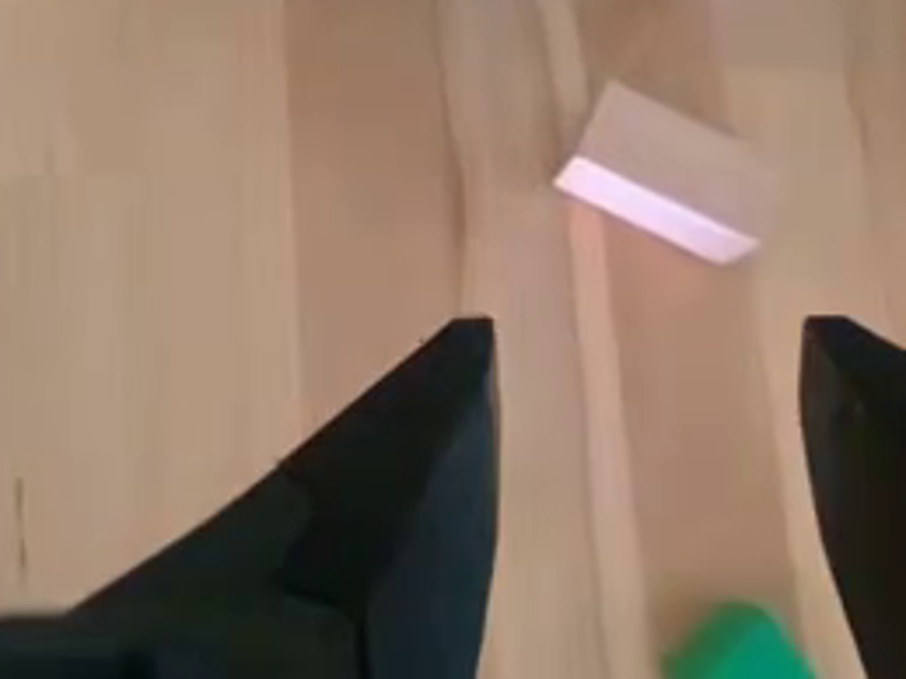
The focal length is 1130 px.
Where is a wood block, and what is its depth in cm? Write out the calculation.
Position in the image: (659, 169)
Edge pixels: (585, 134), (765, 220)
Size in the image = √((765 - 585)² + (220 - 134)²) = 199 px
Real size ≈ 6.0 cm
Depth = focal length · real size / size in the image = 1130 · 6.0 / 199 = 34.1 cm
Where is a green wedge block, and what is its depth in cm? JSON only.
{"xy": [739, 673], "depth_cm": 31.0}
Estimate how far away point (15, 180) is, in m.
0.322
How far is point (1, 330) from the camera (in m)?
0.311
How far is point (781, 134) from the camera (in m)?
0.380
